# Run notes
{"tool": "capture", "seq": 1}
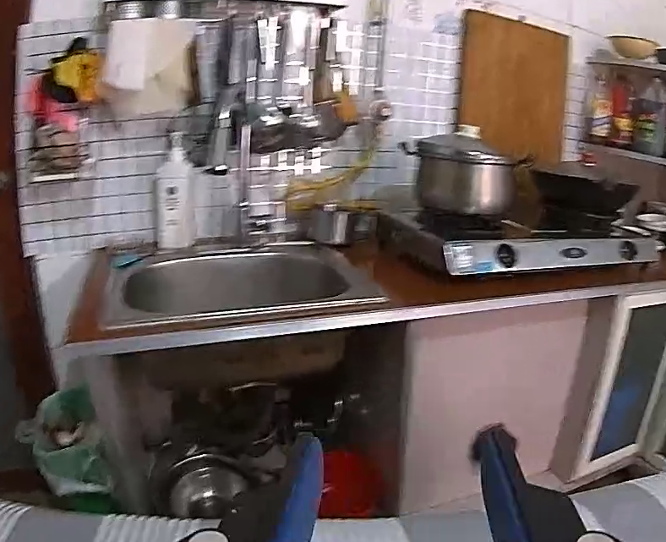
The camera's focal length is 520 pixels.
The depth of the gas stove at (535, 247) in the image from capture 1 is 1.09 m.
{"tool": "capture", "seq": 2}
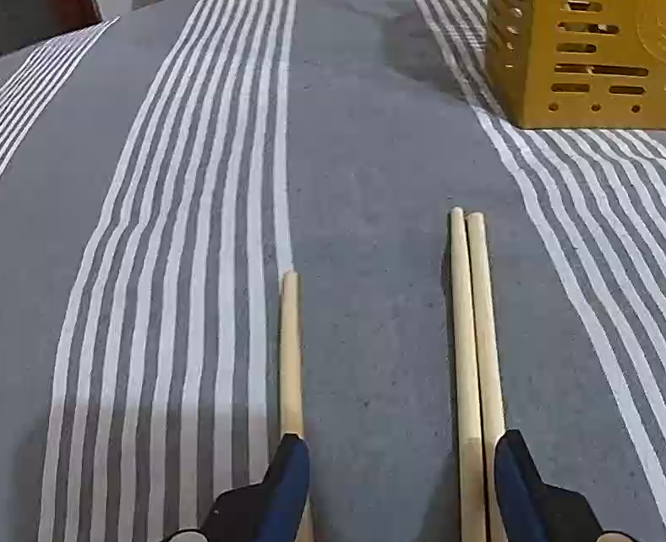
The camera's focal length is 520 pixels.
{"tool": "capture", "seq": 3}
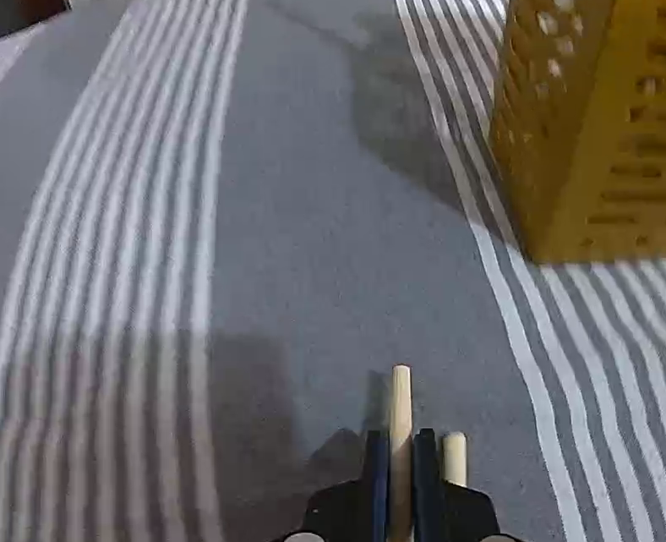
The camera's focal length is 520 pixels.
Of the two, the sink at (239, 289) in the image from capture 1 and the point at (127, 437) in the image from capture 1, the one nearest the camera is the point at (127, 437) in the image from capture 1.
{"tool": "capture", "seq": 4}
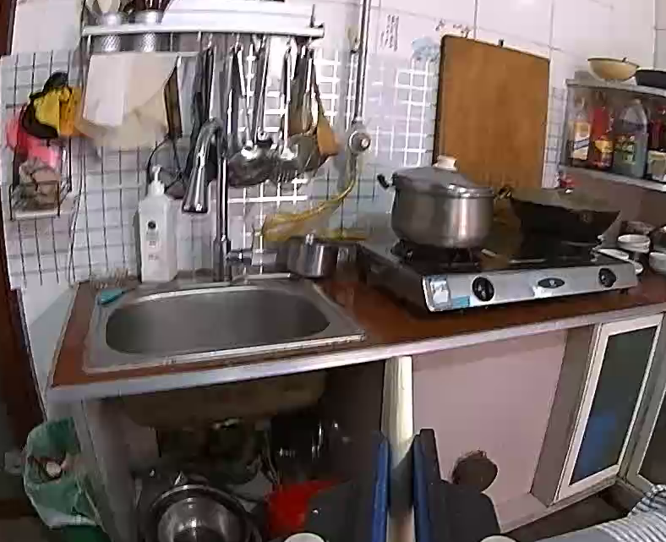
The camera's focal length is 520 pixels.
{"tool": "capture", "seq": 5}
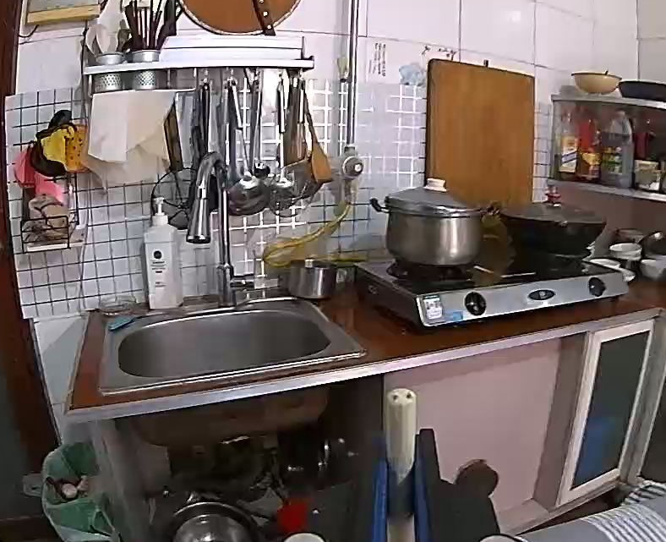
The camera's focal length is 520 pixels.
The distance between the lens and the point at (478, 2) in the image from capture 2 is 0.34 m.
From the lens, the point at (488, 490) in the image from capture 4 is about 1.29 m away.
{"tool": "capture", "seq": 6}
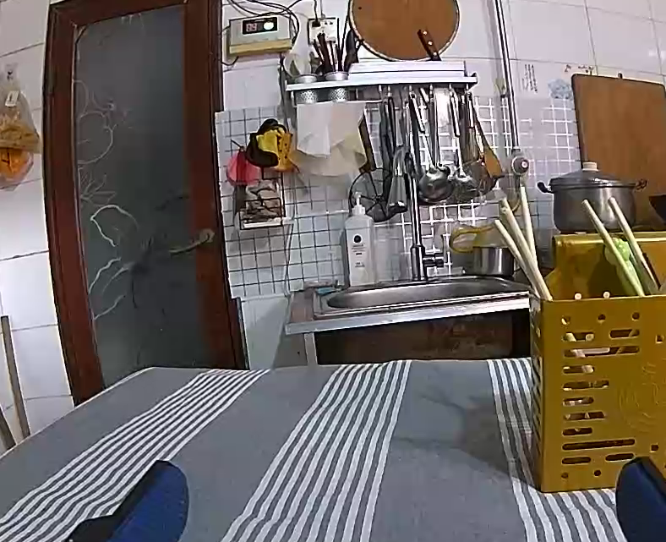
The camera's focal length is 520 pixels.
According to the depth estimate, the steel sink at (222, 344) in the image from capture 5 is 1.14 m from the camera.
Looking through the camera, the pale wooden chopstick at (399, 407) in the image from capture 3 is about 0.12 m away.
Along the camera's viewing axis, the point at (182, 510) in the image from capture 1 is 1.06 m out.
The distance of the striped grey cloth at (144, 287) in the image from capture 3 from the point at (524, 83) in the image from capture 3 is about 0.15 m.
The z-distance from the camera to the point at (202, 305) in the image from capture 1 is 1.02 m.
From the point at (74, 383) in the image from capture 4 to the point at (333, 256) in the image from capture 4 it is 0.77 m.
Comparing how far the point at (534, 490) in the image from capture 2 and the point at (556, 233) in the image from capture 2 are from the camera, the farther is the point at (556, 233) in the image from capture 2.
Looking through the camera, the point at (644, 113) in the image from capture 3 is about 0.12 m away.
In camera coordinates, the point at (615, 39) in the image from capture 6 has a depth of 1.65 m.
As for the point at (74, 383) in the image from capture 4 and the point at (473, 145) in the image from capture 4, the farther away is the point at (473, 145) in the image from capture 4.
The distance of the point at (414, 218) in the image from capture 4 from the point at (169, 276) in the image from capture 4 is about 0.62 m.
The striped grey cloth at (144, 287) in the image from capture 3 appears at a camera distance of 0.17 m.
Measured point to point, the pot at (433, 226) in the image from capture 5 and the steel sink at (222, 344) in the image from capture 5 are 0.55 m apart.
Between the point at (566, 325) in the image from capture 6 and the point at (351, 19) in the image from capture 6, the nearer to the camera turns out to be the point at (566, 325) in the image from capture 6.
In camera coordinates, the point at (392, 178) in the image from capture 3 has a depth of 0.20 m.
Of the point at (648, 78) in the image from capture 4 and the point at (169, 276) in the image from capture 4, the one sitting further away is the point at (648, 78) in the image from capture 4.
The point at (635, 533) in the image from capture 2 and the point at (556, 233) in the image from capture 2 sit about 0.11 m from each other.
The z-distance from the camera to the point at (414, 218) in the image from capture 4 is 1.17 m.
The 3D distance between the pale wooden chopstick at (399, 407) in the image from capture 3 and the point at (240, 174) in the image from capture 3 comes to 0.12 m.
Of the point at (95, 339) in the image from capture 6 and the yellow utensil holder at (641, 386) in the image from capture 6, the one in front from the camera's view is the yellow utensil holder at (641, 386) in the image from capture 6.
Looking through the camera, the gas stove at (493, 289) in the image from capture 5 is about 1.17 m away.
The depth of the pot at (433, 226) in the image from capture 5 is 1.20 m.
